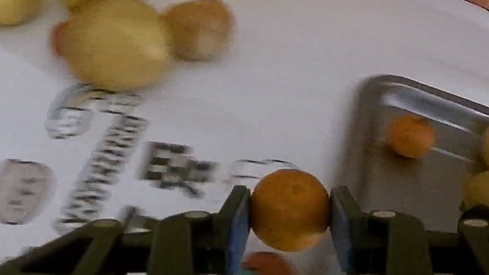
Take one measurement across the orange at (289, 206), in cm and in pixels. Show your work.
Actual size ~ 2.9 cm
Edges: (289, 169), (289, 251)
Apparent size = 251 - 169 = 82 px
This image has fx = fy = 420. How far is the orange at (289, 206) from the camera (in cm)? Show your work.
Depth = focal length * actual size / apparent size = 420 * 2.9 / 82 = 14.9 cm
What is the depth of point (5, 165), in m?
0.178
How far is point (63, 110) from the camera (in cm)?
21.8
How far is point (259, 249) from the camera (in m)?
0.189
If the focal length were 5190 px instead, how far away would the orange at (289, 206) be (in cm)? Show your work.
Depth = focal length * actual size / apparent size = 5190 * 2.9 / 82 = 183.5 cm
